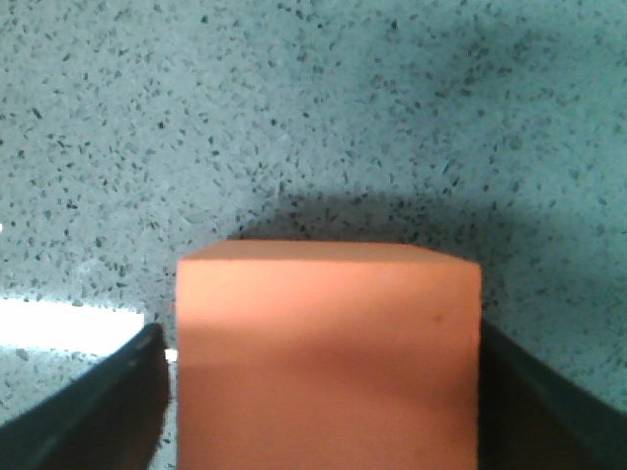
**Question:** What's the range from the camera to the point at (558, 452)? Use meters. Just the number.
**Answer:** 0.076

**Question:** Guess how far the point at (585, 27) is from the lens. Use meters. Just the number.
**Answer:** 0.160

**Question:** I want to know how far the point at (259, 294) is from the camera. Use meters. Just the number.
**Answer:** 0.096

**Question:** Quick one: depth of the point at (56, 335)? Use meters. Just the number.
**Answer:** 0.154

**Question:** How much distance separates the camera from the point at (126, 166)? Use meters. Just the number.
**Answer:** 0.153

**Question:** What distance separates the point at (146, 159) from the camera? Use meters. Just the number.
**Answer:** 0.153

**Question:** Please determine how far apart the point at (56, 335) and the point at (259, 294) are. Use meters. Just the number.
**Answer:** 0.093

